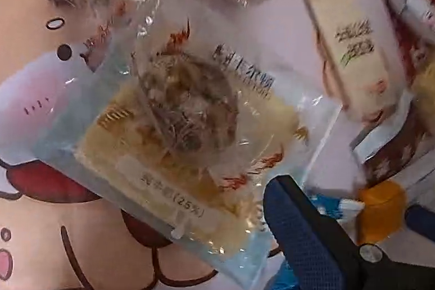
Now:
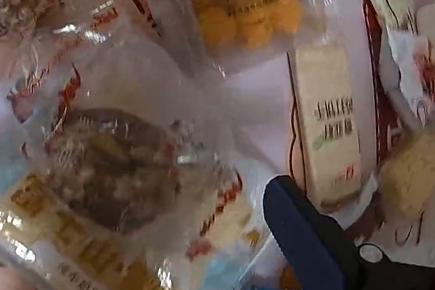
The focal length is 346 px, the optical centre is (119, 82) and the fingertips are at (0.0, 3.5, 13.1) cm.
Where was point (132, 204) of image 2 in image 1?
[200, 121]
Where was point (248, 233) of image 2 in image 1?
[299, 130]
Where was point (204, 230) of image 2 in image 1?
[263, 136]
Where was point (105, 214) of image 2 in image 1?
[177, 128]
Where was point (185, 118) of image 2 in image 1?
[227, 50]
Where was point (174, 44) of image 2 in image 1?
out of view
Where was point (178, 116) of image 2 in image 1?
[220, 46]
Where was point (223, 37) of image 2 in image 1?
out of view
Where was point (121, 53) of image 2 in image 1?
[164, 6]
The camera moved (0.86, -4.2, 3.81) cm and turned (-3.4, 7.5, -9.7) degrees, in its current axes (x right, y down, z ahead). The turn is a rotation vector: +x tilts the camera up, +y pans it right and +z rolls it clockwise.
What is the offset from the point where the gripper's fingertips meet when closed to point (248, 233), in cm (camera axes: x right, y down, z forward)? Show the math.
Same point in image 1: (299, 130)
Lens distortion: too large to triangulate
Estimated depth ≈ 15.7 cm
Right of the camera ≈ 6.6 cm
Down from the camera ≈ 7.8 cm
Offset = (right, down, depth) - fingertips = (6.6, 7.8, 15.7) - (0.0, 3.5, 13.1) = (6.6, 4.3, 2.6) cm
Between the fingers? no
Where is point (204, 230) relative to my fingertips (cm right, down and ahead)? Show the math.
Same point in image 1: (263, 136)
Lens distortion: too large to triangulate
Estimated depth ≈ 14.8 cm
Right of the camera ≈ 4.0 cm
Down from the camera ≈ 7.0 cm
Offset = (right, down, depth) - fingertips = (4.0, 7.0, 14.8) - (0.0, 3.5, 13.1) = (4.0, 3.5, 1.7) cm
Between the fingers? no
